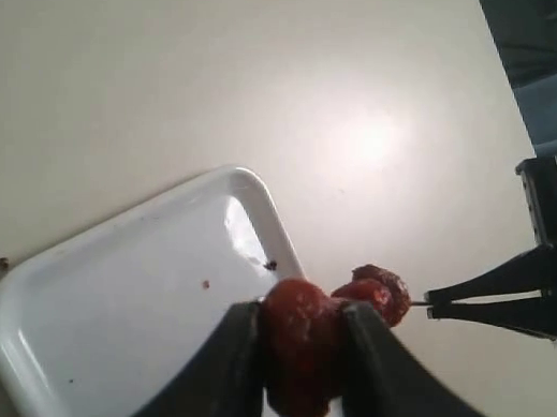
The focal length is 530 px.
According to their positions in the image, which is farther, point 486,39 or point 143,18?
point 486,39

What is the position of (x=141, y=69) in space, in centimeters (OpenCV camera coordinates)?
(-8.7, -8.8, 33.7)

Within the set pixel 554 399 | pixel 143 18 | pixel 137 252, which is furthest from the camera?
pixel 554 399

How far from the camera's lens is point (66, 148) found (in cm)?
29.1

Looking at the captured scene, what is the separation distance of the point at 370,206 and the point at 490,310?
0.697ft

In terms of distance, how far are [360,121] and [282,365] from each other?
417 mm

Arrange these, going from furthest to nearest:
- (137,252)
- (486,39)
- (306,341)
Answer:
(486,39) > (137,252) > (306,341)

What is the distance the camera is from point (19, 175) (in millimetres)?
270

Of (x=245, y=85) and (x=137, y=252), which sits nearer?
(x=137, y=252)

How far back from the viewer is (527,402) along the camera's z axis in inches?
24.37

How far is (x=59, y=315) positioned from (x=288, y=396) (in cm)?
19.5

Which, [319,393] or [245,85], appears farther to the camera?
[245,85]

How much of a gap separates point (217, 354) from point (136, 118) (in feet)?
0.849

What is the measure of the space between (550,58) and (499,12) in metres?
0.699

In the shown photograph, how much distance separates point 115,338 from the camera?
28.5 cm

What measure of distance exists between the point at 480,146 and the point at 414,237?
23.8 cm

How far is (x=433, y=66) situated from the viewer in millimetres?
642

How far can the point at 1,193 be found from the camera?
0.263m

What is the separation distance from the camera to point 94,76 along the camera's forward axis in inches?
12.29

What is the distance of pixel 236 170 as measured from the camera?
36.4cm

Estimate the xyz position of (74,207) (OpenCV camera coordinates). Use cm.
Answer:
(-10.8, -0.1, 28.6)

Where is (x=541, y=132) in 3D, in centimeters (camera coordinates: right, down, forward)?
(112.6, -32.7, 224.4)

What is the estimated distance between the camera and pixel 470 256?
1.973 ft
